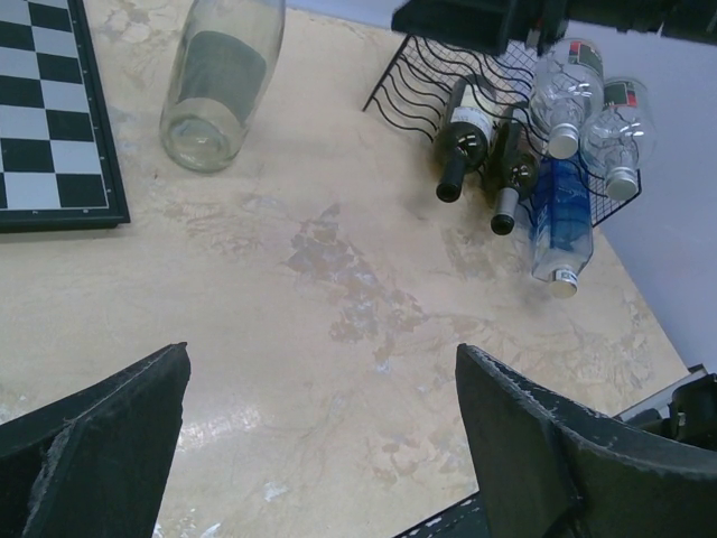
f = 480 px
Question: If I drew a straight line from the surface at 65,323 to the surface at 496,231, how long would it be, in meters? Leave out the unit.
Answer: 0.492

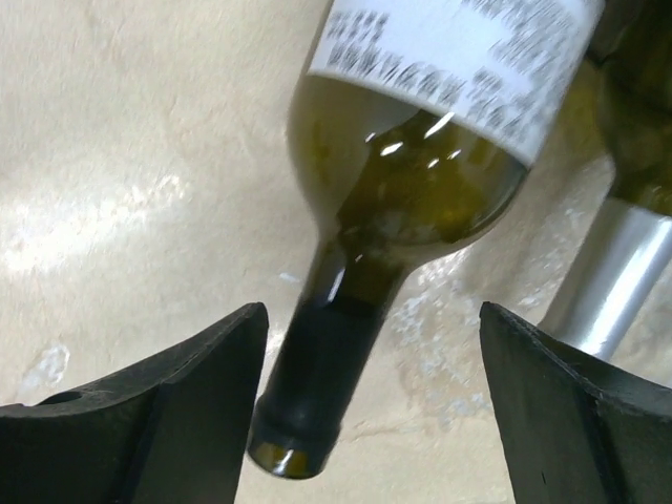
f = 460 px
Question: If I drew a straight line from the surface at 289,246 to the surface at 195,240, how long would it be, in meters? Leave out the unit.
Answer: 0.040

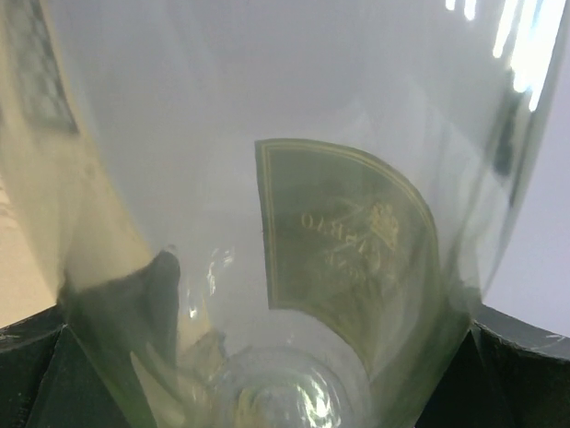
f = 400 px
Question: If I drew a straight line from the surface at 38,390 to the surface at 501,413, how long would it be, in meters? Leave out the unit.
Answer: 0.081

